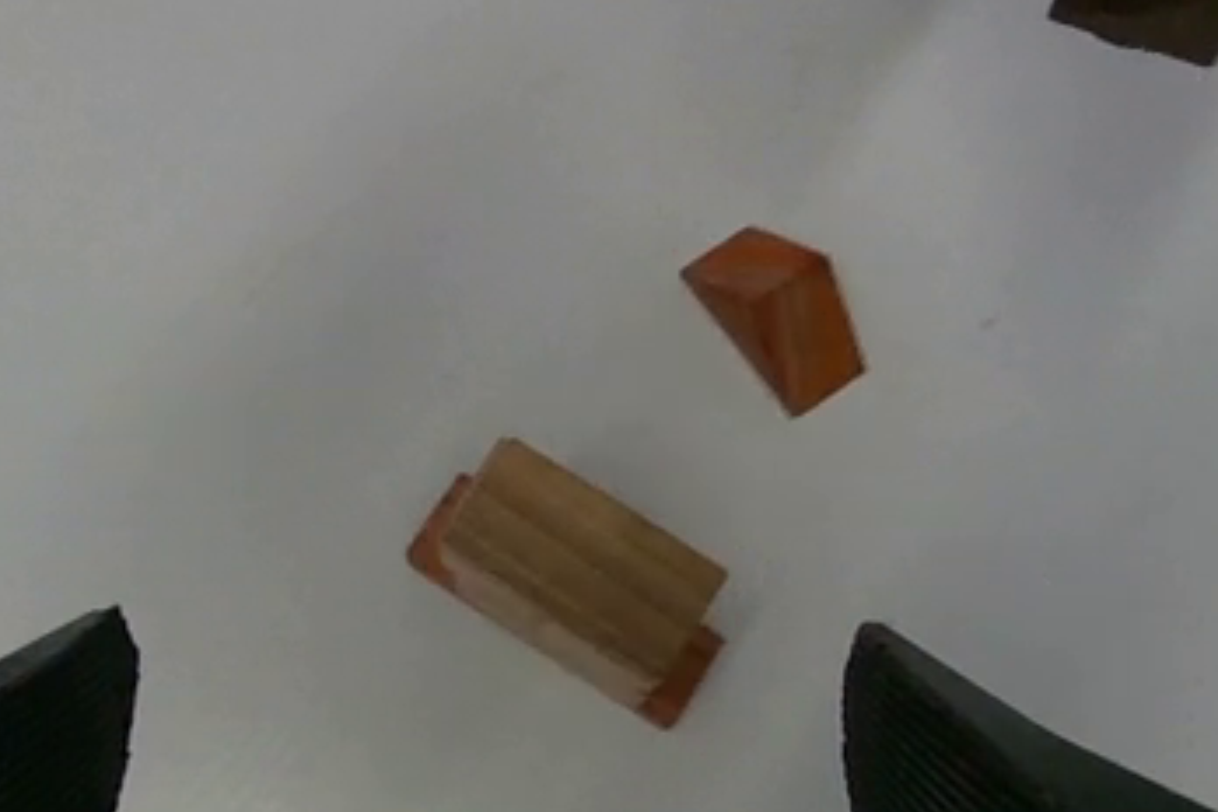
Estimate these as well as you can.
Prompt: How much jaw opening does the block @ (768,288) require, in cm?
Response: 3.4

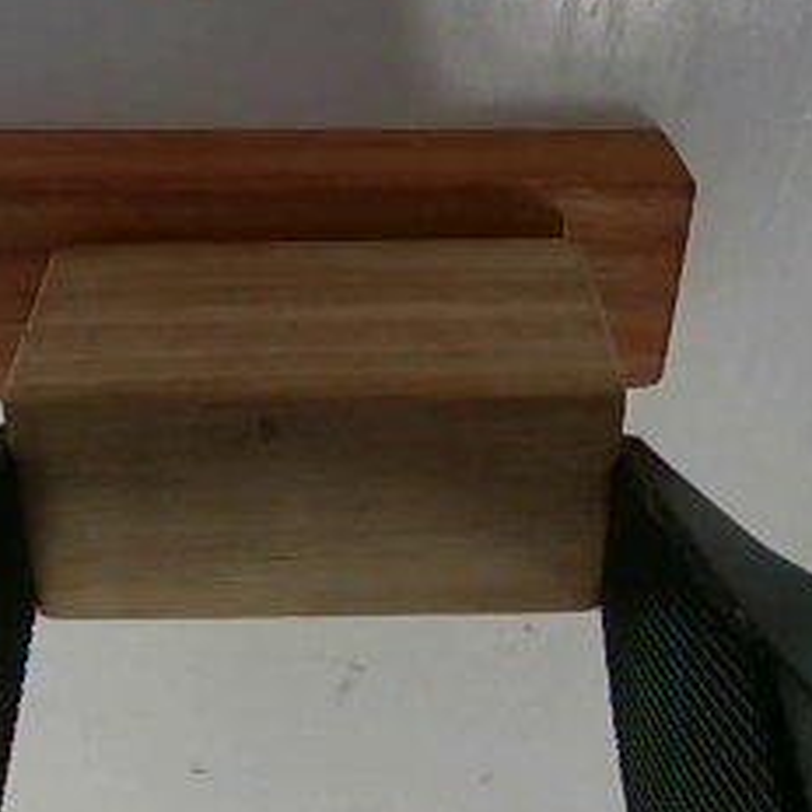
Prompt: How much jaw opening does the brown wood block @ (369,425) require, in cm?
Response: 3.9

